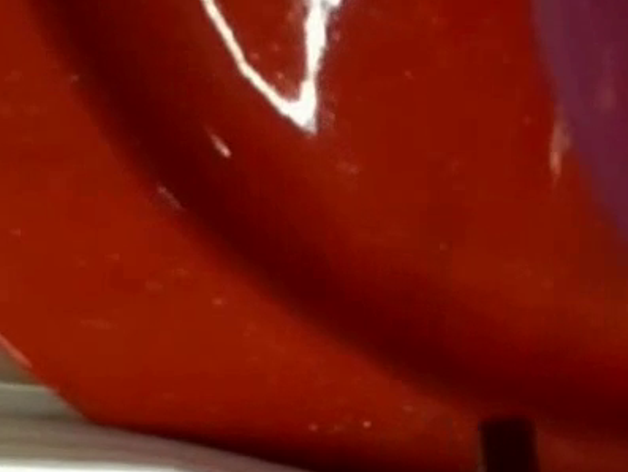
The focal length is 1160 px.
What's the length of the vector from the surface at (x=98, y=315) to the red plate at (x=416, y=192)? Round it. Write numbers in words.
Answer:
Two inches.
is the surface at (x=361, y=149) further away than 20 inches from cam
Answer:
No.
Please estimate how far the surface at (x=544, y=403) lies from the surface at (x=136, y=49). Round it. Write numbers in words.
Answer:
Three inches.
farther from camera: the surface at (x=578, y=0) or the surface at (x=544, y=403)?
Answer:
The surface at (x=544, y=403).
